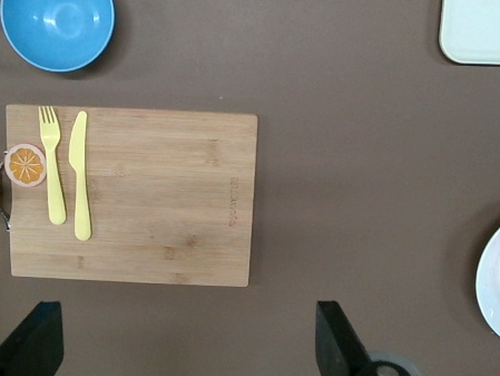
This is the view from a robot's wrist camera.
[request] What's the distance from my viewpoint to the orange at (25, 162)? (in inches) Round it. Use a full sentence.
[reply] From where the picture was taken, the orange at (25, 162) is about 22 in away.
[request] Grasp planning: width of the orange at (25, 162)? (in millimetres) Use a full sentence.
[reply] The estimated width of the orange at (25, 162) is 53 mm.
